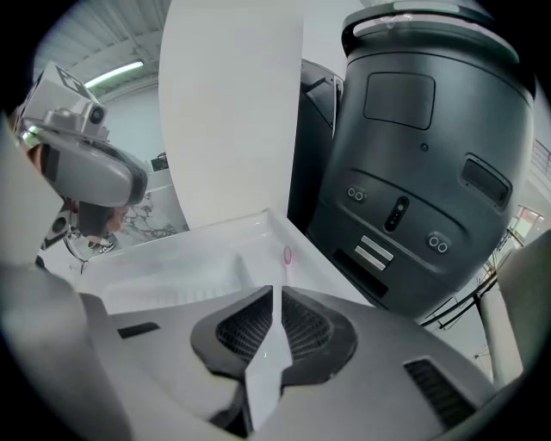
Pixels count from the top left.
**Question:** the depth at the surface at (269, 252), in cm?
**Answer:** ~21.7 cm

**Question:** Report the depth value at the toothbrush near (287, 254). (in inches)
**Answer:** ~8.1 in

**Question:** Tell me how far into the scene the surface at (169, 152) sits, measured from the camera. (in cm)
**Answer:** ~15.6 cm

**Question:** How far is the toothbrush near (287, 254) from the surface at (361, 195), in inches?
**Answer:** ~10.0 in

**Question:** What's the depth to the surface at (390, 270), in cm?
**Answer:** ~26.2 cm

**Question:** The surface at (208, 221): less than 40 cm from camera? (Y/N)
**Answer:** Y

